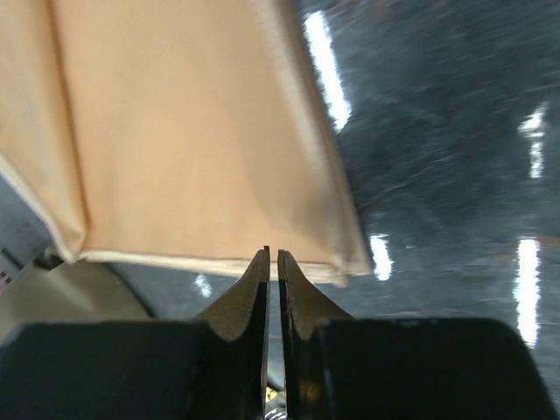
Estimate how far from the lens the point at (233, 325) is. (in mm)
About 76mm from the camera.
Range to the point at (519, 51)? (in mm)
86mm or so.
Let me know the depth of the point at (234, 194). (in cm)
16.5cm, roughly.
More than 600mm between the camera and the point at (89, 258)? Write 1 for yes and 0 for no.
0
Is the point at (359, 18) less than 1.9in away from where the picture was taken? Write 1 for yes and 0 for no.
0
